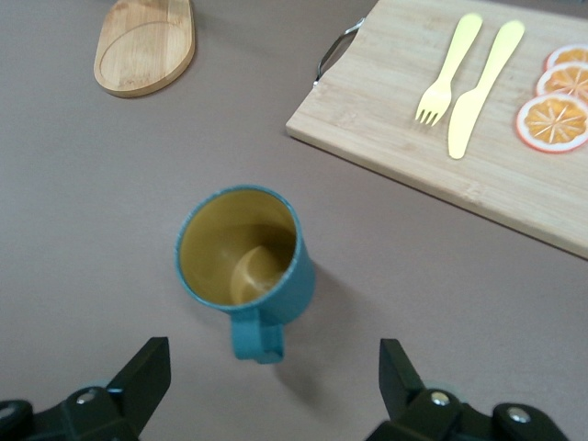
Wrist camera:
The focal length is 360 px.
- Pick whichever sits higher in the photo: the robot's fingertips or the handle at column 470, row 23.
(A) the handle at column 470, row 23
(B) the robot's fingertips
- A
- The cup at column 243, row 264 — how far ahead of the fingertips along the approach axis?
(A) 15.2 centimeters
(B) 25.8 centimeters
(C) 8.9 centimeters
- A
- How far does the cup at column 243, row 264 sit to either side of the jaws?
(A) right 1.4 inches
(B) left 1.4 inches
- B
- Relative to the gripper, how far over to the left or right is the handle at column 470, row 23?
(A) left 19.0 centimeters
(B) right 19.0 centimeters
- B
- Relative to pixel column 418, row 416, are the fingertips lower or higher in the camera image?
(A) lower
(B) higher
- B
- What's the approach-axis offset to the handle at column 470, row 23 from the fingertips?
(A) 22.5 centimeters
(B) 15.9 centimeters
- A
